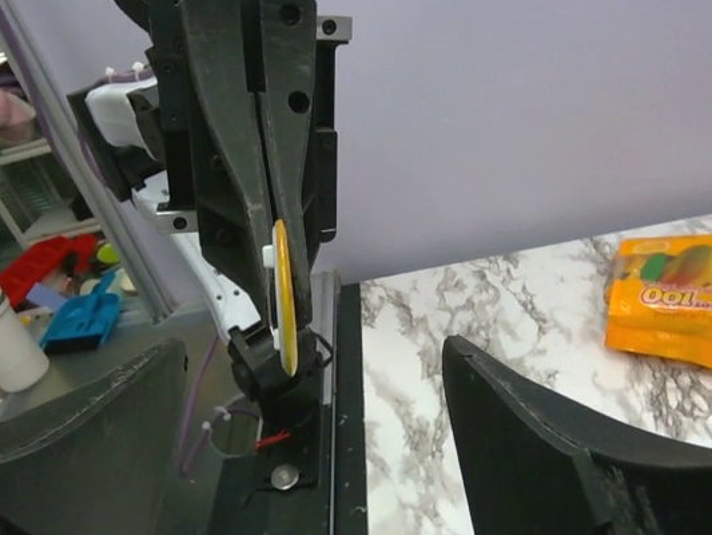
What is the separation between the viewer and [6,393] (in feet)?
2.54

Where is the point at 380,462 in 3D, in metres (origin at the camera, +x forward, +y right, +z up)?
(0.543, 0.025, -0.203)

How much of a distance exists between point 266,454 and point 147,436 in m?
0.49

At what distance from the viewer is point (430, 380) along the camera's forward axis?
62.2 cm

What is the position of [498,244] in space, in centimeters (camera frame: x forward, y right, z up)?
(82.6, 22.1, 3.6)

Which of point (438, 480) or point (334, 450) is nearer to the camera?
point (438, 480)

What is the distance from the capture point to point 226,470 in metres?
0.57

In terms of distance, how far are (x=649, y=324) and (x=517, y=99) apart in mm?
335

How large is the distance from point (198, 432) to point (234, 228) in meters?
0.49

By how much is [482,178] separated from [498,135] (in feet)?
0.21

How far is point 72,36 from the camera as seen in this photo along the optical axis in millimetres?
649

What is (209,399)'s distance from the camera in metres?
0.67

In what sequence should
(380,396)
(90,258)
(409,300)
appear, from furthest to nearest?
1. (90,258)
2. (409,300)
3. (380,396)

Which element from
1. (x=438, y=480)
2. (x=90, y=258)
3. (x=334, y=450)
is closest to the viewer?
(x=438, y=480)

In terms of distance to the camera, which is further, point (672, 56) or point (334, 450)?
point (672, 56)

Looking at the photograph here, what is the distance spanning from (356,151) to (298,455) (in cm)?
41.4

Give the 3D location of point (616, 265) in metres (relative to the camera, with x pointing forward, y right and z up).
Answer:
(0.630, 0.307, 0.002)

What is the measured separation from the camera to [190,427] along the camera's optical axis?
0.64 m

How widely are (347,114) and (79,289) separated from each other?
6.228 feet

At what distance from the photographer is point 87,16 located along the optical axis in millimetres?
638

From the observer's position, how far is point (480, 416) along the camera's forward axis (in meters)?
0.11

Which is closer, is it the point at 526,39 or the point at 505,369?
the point at 505,369

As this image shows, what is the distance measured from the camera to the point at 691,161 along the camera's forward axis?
0.76 meters
